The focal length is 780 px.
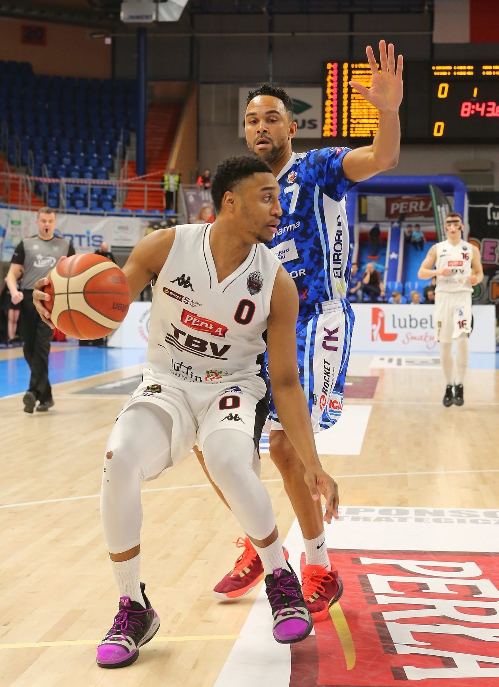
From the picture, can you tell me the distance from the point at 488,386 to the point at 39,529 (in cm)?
811

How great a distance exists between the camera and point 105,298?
2.61m

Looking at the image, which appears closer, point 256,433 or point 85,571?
point 256,433

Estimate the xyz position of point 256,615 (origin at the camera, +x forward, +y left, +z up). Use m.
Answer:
(2.93, -0.02, -1.03)

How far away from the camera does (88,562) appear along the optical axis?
3.54m

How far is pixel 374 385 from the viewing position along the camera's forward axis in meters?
10.6

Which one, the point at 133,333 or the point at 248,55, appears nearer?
the point at 133,333

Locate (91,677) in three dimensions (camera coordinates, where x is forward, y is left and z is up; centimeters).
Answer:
(238, 49, -103)

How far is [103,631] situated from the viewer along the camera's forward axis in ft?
9.04

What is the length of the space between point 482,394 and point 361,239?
14151mm

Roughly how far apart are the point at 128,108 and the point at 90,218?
21.4 feet

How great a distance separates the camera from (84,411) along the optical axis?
8.16 m

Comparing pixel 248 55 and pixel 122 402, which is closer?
pixel 122 402

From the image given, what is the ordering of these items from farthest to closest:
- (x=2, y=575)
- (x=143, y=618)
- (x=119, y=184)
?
(x=119, y=184), (x=2, y=575), (x=143, y=618)

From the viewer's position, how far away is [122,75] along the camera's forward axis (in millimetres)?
25703

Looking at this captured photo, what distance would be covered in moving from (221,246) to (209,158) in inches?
928

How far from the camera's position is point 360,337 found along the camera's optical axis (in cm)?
1603

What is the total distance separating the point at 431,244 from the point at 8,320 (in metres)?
12.9

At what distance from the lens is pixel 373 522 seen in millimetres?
4125

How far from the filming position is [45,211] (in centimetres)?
776

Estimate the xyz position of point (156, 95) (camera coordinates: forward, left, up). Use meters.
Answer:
(25.98, 3.13, 8.32)

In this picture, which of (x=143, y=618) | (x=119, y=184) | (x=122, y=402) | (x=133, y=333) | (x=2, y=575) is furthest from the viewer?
(x=119, y=184)

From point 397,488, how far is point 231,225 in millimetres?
2802
